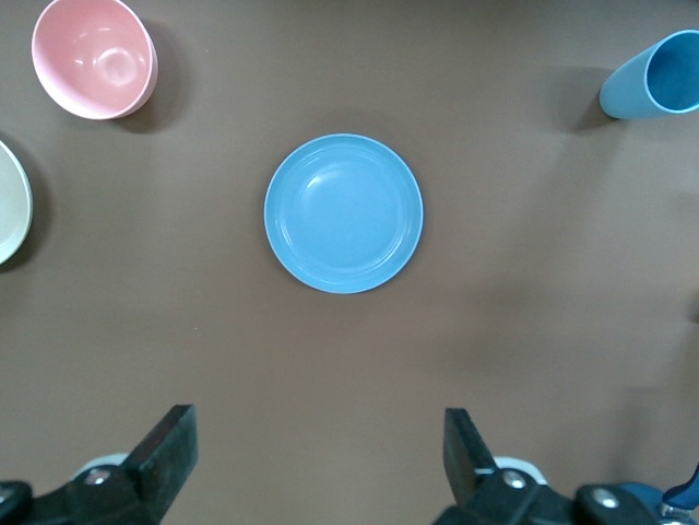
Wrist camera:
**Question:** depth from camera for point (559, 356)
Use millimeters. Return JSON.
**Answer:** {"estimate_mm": 578}

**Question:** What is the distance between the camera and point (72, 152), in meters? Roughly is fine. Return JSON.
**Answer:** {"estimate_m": 0.54}

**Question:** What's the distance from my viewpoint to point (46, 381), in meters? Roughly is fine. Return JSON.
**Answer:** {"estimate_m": 0.60}

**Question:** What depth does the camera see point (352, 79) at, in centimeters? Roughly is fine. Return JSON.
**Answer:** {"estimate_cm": 52}

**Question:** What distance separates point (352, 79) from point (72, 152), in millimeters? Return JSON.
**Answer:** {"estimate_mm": 374}

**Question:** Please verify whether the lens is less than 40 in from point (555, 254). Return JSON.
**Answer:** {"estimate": true}

